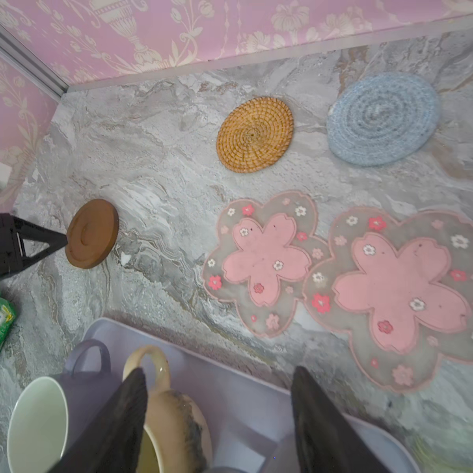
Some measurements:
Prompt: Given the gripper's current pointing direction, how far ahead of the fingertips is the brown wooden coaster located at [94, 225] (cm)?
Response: About 33 cm, forward only.

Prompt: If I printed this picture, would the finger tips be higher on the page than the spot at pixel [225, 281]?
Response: No.

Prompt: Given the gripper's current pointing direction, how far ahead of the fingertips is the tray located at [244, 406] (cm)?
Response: About 10 cm, forward only.

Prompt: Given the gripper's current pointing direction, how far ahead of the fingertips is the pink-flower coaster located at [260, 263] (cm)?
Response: About 19 cm, forward only.

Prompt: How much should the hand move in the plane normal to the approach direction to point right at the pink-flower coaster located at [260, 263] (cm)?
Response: To line the gripper up with the pink-flower coaster located at [260, 263] in its own frame, it should move 5 cm right and 8 cm down.

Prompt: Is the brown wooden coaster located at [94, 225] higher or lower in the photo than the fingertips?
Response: The brown wooden coaster located at [94, 225] is higher in the photo.

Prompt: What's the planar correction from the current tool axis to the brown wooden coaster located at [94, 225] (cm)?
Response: To line the gripper up with the brown wooden coaster located at [94, 225] in its own frame, it should move 19 cm left and 10 cm down.

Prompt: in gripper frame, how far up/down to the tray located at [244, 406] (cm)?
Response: For the arm to point straight at the tray located at [244, 406], its up/down shift in the gripper's frame is 18 cm down.

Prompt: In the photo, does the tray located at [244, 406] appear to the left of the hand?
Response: No.

